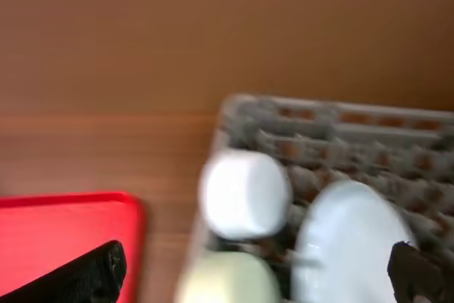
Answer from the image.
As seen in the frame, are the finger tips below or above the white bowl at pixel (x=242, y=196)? In the frame, the finger tips are below the white bowl at pixel (x=242, y=196).
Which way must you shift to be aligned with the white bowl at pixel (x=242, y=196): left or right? Hmm, left.
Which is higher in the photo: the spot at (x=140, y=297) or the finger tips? The finger tips are higher in the photo.
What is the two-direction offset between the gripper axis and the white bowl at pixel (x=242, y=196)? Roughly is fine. Move the gripper 0.02 m left and 0.09 m down.
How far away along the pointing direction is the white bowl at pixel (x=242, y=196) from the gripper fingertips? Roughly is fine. 0.18 m along the approach axis.
